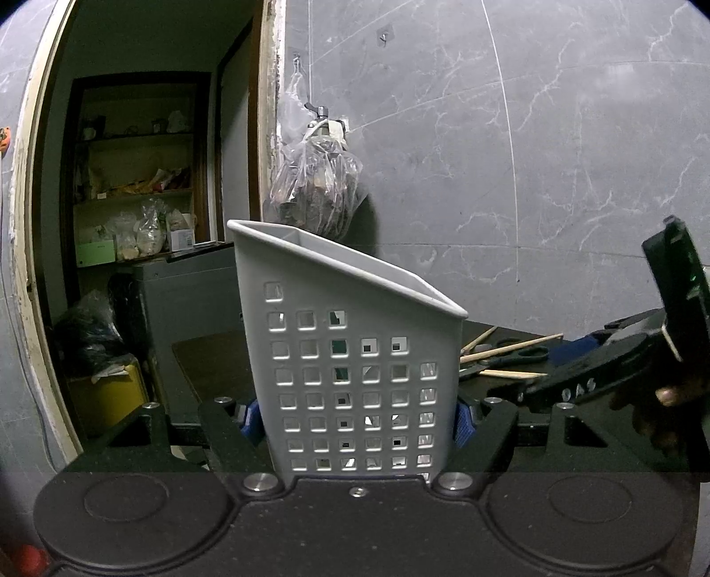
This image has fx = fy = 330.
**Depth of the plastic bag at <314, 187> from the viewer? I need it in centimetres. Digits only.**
62.7

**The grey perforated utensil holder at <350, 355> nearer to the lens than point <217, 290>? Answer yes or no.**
Yes

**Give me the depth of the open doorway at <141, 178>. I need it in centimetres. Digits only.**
156.4

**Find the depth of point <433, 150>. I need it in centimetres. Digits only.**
59.4

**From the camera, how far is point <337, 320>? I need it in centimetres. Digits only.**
10.6

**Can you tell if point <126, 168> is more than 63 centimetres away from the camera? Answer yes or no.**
Yes

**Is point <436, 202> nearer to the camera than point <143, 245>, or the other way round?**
point <436, 202>

